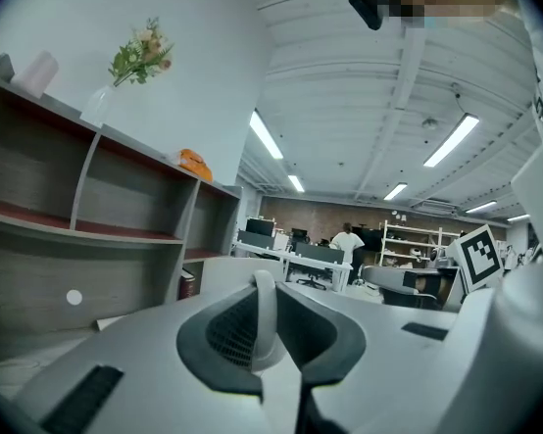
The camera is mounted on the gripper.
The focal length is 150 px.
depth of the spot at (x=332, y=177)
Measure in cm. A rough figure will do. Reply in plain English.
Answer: That's 415 centimetres.
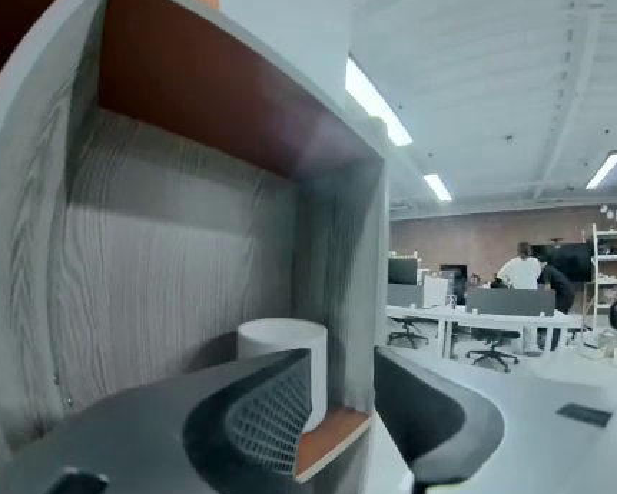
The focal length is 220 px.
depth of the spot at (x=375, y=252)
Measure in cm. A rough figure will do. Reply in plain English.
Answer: That's 21 centimetres.
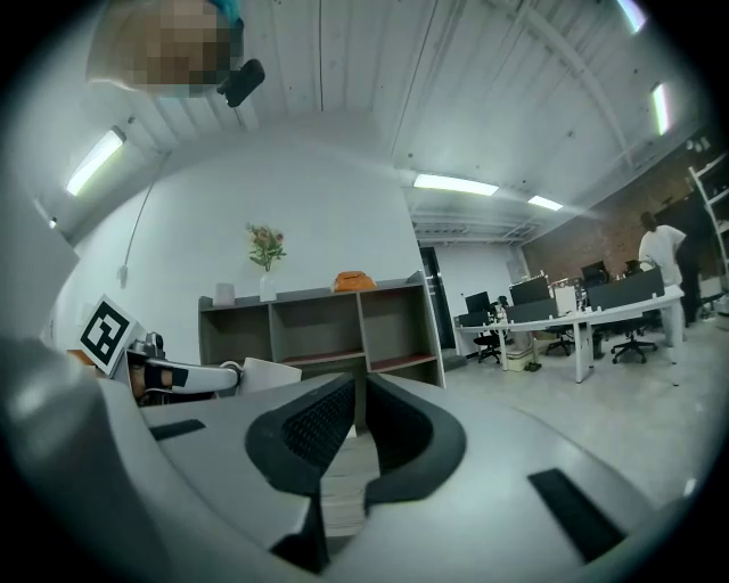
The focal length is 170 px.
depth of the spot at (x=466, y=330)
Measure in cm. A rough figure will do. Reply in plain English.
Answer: That's 331 centimetres.
